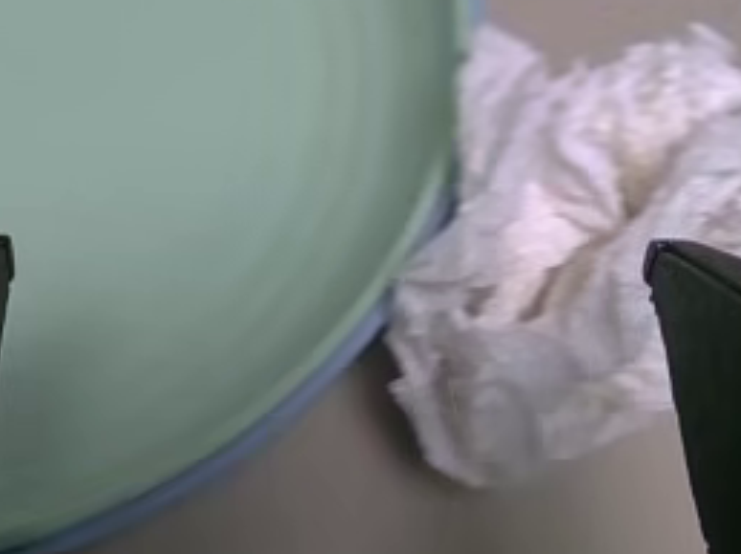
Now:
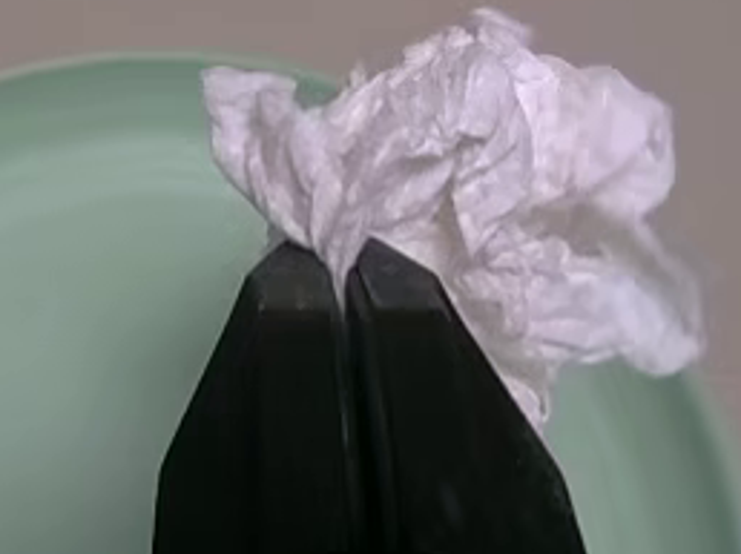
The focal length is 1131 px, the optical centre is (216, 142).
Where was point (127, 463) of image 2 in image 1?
out of view
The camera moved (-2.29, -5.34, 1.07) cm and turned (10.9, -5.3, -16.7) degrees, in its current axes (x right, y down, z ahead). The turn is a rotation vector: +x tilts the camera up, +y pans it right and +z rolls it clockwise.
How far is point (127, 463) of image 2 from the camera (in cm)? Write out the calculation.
In image 1: out of view, so can't triangulate
Depth by eye ≈ 21.4 cm
